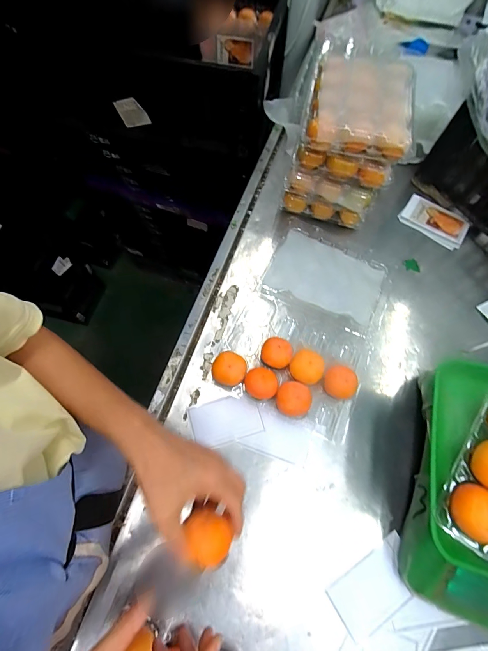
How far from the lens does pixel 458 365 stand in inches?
14.67

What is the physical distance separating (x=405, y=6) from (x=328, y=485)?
118.7 centimetres

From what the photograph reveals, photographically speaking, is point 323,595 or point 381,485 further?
point 381,485

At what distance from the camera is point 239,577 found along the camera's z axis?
0.39 m

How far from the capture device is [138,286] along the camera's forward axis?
147.8 centimetres

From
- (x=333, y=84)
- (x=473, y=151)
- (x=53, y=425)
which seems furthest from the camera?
(x=473, y=151)

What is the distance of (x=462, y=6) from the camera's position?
0.79 metres

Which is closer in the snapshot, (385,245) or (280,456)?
(280,456)

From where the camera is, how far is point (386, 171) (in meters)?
0.48

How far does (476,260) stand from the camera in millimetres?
630

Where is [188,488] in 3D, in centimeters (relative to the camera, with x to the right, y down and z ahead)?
(-5.0, 14.9, 27.5)

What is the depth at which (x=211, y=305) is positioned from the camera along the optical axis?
20.60 inches

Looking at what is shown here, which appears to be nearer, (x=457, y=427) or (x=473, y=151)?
(x=457, y=427)

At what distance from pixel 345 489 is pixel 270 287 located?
1.103ft

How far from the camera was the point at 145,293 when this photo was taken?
1489 millimetres

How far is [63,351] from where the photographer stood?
321 mm

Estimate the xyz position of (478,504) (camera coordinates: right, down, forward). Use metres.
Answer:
(0.233, 0.178, 0.299)

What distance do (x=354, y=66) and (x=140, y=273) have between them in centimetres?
119.3

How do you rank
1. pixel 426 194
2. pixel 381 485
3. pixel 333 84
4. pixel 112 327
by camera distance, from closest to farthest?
pixel 381 485 → pixel 333 84 → pixel 426 194 → pixel 112 327

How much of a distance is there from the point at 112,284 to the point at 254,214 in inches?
42.51

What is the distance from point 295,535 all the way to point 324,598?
0.07m

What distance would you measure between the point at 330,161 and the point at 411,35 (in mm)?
701

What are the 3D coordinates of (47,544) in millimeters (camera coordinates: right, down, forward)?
(-146, 162, 223)
